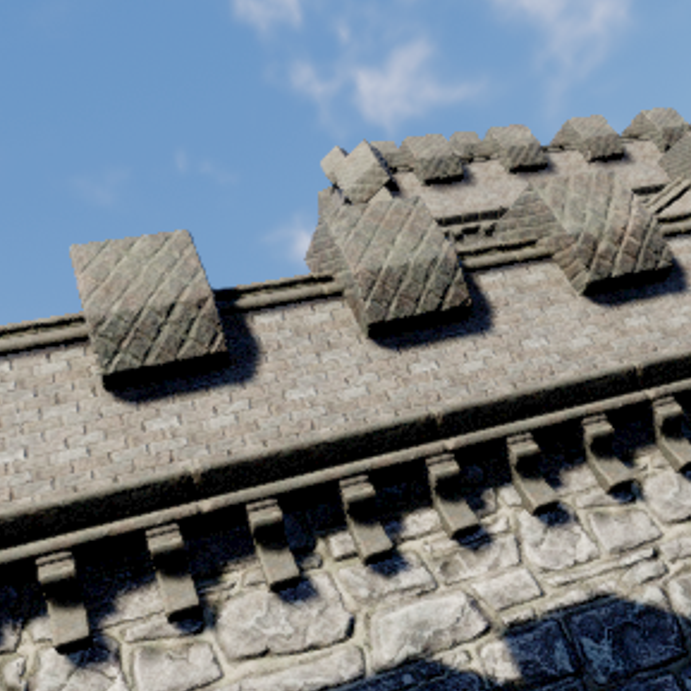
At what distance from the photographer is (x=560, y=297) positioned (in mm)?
10001

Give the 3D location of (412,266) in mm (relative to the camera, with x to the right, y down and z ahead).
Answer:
(824, -876, 9393)

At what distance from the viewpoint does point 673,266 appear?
1027 cm

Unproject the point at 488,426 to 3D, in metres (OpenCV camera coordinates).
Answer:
(1.64, 0.96, 8.59)

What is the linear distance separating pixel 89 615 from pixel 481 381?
4.90 m

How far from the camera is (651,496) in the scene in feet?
28.1

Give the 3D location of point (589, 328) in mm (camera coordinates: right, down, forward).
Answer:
(3091, -159, 9652)

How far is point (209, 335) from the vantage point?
8.53 m

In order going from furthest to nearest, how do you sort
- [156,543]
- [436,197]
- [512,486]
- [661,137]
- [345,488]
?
[661,137] → [436,197] → [512,486] → [345,488] → [156,543]

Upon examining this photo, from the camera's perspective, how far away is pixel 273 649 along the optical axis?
6968 mm

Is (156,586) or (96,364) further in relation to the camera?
(96,364)

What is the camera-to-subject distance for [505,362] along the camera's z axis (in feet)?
29.9

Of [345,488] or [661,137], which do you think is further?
[661,137]

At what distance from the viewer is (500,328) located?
31.2ft

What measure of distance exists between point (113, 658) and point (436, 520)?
353 cm

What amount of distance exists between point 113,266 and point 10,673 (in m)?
4.41

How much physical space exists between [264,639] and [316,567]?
0.92 m

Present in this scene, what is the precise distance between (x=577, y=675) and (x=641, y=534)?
1.93 meters

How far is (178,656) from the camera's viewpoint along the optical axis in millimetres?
6856

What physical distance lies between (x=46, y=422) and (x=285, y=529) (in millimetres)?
2685

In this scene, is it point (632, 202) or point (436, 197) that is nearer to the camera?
point (632, 202)

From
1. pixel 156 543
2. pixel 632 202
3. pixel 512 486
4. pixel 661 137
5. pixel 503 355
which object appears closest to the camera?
pixel 156 543

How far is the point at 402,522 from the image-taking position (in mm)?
8052
